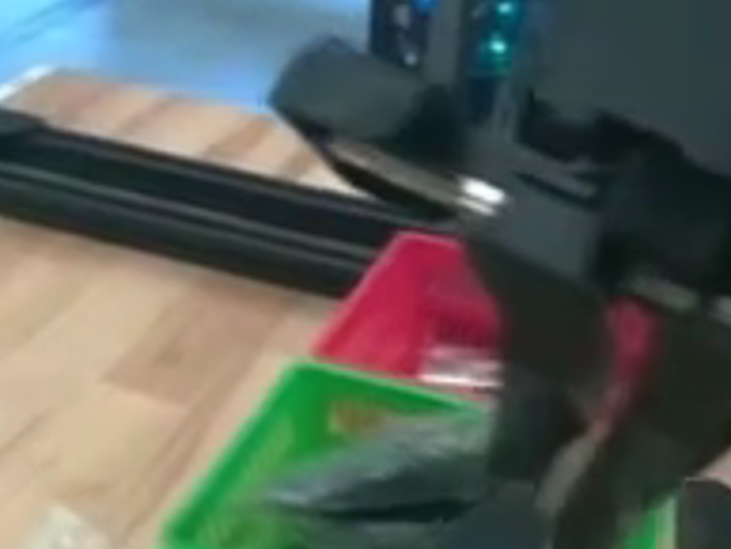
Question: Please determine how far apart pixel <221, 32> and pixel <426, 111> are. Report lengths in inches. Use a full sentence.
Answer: As the crow flies, pixel <221, 32> to pixel <426, 111> is 118.4 inches.

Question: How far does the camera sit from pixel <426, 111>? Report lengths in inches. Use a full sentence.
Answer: The depth of pixel <426, 111> is 10.1 inches.

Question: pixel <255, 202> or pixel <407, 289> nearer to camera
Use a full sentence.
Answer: Measured from the camera, the closer of pixel <255, 202> and pixel <407, 289> is pixel <407, 289>.

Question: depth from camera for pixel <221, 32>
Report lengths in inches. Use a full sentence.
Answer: Measured from the camera, pixel <221, 32> is 125.4 inches away.

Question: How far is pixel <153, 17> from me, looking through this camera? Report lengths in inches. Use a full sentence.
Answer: The estimated depth of pixel <153, 17> from the camera is 128.5 inches.

